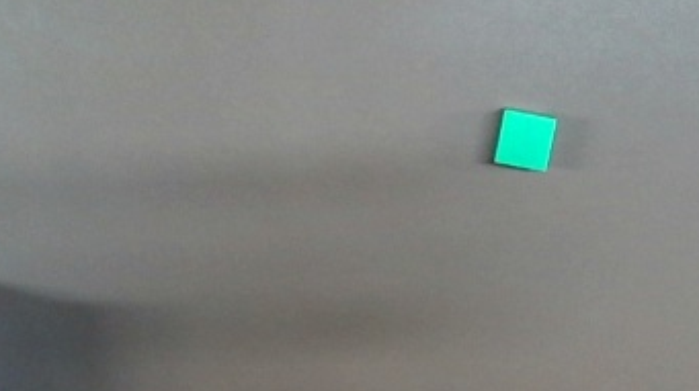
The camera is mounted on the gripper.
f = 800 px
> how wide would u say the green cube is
3.6 centimeters
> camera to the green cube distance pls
52.0 centimeters
